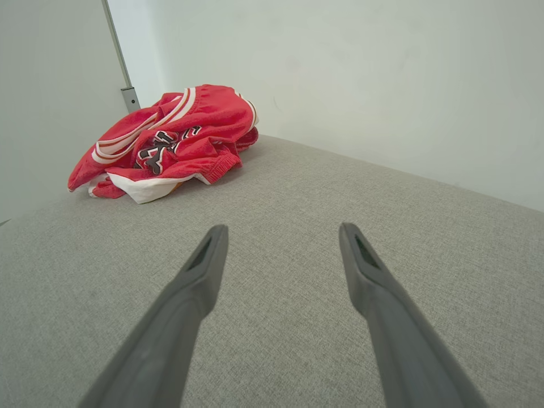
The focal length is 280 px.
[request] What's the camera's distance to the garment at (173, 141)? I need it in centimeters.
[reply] ~38.3 cm
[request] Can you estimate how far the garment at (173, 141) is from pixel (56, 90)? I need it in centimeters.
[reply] ~74.1 cm
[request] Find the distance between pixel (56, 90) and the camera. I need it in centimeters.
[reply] ~86.6 cm
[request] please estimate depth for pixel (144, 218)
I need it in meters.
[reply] ~0.332 m
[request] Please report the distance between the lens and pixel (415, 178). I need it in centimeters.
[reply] ~33.8 cm
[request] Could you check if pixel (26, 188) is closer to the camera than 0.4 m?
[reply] No
